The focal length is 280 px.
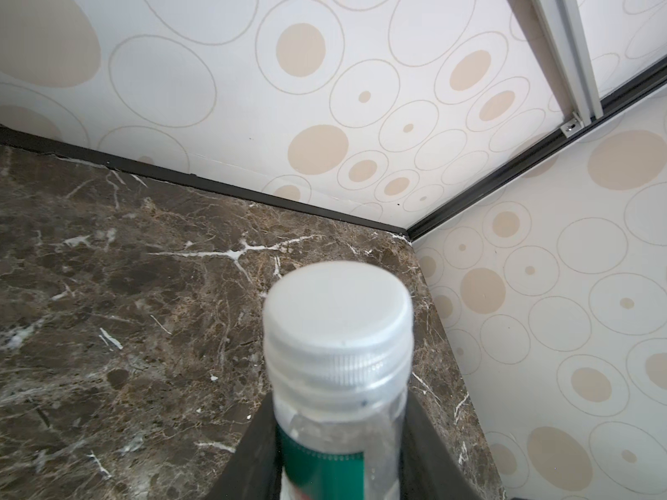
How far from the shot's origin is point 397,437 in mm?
73

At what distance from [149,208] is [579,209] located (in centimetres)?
75.6

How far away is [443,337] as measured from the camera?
0.648 m

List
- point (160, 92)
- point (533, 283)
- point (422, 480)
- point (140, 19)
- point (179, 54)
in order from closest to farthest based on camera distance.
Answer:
1. point (422, 480)
2. point (140, 19)
3. point (179, 54)
4. point (160, 92)
5. point (533, 283)

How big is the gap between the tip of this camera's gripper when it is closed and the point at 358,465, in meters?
0.027

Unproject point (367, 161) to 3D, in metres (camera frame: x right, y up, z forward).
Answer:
(0.066, 0.155, 0.526)

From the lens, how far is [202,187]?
0.420 metres

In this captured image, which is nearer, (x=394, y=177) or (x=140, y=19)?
(x=140, y=19)

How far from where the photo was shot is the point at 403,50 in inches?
13.96

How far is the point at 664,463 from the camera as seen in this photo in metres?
0.454

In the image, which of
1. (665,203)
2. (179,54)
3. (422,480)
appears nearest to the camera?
(422,480)

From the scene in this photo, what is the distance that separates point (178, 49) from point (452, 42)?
0.329 metres

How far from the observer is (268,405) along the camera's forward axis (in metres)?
0.084

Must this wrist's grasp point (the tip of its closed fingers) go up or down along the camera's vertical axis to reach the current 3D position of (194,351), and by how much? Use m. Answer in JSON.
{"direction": "down", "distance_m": 0.053}

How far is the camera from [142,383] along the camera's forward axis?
0.268m

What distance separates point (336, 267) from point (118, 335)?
29.2 cm

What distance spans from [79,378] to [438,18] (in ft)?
1.662

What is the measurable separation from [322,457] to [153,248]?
33.5 cm

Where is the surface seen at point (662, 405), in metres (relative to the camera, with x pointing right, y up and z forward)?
(0.556, -0.245, 0.460)

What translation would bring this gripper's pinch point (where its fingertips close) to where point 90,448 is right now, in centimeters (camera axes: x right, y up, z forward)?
(-19.9, -10.0, 13.5)

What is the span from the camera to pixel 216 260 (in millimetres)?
373

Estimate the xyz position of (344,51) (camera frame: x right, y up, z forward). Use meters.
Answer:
(0.013, 0.225, 0.339)

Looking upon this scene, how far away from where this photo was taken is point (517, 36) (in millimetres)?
374

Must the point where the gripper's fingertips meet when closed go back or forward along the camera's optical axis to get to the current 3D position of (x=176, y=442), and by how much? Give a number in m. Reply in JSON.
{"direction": "forward", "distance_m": 0.170}

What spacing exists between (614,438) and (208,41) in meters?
0.854

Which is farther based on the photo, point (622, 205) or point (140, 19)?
point (622, 205)
